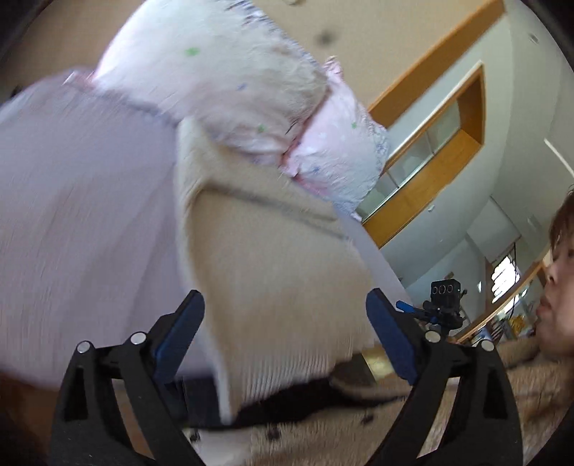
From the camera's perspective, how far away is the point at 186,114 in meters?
0.35

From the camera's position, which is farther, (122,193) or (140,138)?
(140,138)

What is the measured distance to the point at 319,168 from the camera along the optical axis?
0.64m

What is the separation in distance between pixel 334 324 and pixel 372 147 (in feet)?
2.15

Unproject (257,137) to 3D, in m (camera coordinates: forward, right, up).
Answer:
(0.470, -0.066, 0.222)

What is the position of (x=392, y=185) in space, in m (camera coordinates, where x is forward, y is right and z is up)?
(1.704, 0.911, 0.416)

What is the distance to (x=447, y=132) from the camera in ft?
4.31

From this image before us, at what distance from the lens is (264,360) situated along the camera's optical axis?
6.02 inches

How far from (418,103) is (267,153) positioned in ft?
2.64

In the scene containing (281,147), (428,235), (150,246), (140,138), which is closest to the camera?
(150,246)

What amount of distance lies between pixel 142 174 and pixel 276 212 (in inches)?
8.70

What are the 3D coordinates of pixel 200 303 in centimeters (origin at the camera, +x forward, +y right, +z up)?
(10.0, -4.3, -3.4)

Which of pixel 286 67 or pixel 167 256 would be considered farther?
pixel 286 67

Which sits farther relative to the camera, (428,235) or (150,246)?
(428,235)

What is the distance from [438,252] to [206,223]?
3.66 metres

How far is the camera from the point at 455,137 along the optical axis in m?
1.33

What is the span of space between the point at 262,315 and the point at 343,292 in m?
0.17

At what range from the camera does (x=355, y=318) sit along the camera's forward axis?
0.29m

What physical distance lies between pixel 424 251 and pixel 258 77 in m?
2.95

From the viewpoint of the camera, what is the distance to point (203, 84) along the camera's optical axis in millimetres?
324

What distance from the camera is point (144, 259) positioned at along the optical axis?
144 millimetres

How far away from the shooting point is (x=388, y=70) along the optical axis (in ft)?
2.01

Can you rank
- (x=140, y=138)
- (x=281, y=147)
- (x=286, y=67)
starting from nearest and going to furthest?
(x=140, y=138), (x=286, y=67), (x=281, y=147)
